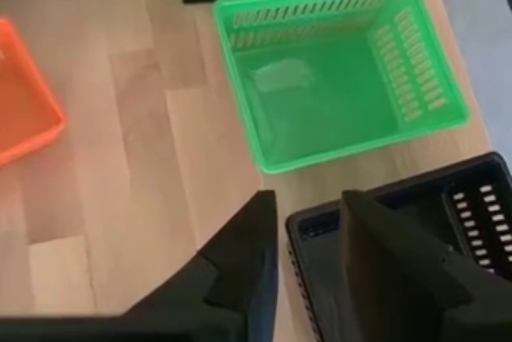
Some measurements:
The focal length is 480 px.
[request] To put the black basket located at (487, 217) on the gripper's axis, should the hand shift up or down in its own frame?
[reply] Down
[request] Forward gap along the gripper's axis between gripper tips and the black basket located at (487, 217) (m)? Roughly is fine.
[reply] ~0.19 meters
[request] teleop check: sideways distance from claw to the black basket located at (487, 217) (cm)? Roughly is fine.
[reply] Right by 14 centimeters
